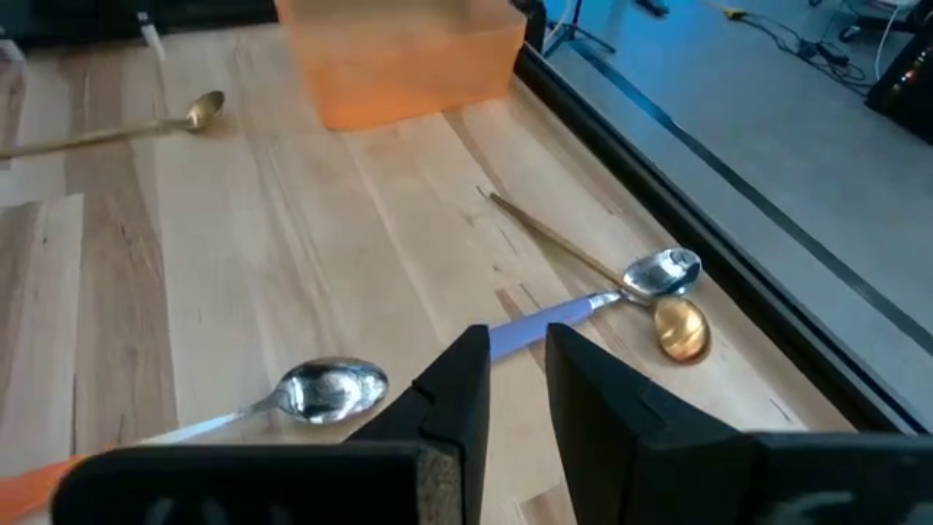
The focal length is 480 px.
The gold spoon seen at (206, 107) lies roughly 36.8 centimetres from the fingertips.
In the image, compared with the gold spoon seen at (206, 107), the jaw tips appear lower.
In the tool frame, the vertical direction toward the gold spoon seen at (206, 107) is up.
